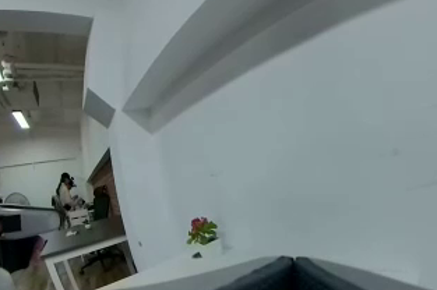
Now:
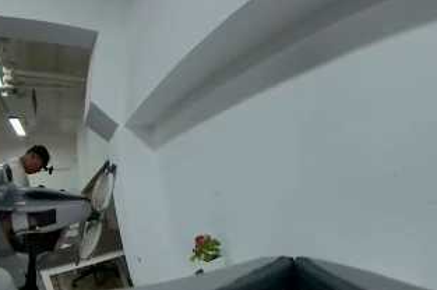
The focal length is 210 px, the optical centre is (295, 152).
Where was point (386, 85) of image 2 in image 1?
[386, 55]
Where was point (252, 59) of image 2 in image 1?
[245, 33]
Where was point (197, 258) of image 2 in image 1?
[193, 241]
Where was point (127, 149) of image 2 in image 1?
[126, 135]
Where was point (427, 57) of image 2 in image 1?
[432, 24]
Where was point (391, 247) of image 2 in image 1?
[392, 231]
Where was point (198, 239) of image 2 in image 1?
[194, 221]
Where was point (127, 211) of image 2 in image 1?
[128, 196]
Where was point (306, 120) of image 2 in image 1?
[301, 95]
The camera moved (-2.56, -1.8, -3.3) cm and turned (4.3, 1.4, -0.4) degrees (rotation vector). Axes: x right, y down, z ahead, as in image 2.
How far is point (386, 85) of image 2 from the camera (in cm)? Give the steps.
Same point in image 1: (386, 55)
Lens distortion: too large to triangulate
Depth by eye ~ 43.9 cm
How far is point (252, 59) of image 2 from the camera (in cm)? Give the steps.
Same point in image 1: (245, 33)
Lens distortion: too large to triangulate
Depth by eye ~ 65.4 cm
